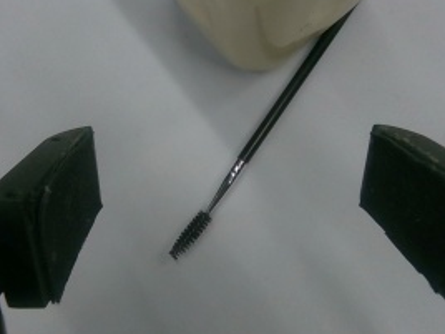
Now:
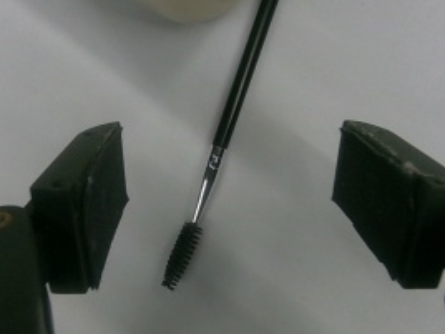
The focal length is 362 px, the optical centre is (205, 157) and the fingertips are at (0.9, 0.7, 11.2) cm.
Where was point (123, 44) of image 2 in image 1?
[194, 74]
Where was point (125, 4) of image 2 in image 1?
[203, 47]
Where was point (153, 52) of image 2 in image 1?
[213, 85]
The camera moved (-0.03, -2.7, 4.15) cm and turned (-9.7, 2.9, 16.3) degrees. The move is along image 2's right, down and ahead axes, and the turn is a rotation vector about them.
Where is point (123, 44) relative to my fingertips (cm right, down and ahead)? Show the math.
In image 1: (194, 74)
Lens distortion: small
Without the rotation = (194, 74) rotated by (9.7, -2.9, -16.3) degrees = (141, 16)
Disparity in y = 16 - 44 = -28 px
Pixels from centre = 16 - 157 = -141 px
Depth = (focal length · move down - pixels from centre · move ahead) / disparity = (362 · (-2.7) - (-141) · 4.15) / (-28) = (-977.4 - (-585.15)) / (-28) = -392.25 / (-28) = 14.0 cm
Right of the camera = (x - centre x) · depth / focal length = (123 - 205) · 14.0 / 362 = -3.2 cm
Down from the camera = (y - centre y) · depth / focal length = (44 - 157) · 14.0 / 362 = -4.4 cm
From the fingertips = (right, down, depth) - fingertips = (-3.2, -4.4, 14.0) - (0.9, 0.7, 11.2) = (-4.1, -5.1, 2.8) cm
If I closed now, would that point be between the fingertips? no
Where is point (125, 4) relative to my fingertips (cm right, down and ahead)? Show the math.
In image 1: (203, 47)
Lens distortion: small
Without the rotation = (203, 47) rotated by (9.7, -2.9, -16.3) degrees = (142, -16)
Disparity in y = -16 - 4 = -20 px
Pixels from centre = -16 - 157 = -173 px
Depth = (focal length · move down - pixels from centre · move ahead) / disparity = (362 · (-2.7) - (-173) · 4.15) / (-20) = (-977.4 - (-717.95)) / (-20) = -259.45 / (-20) = 13.0 cm
Right of the camera = (x - centre x) · depth / focal length = (125 - 205) · 13.0 / 362 = -2.9 cm
Down from the camera = (y - centre y) · depth / focal length = (4 - 157) · 13.0 / 362 = -5.5 cm
From the fingertips = (right, down, depth) - fingertips = (-2.9, -5.5, 13.0) - (0.9, 0.7, 11.2) = (-3.8, -6.2, 1.8) cm
If I closed now, would that point be between the fingertips? no
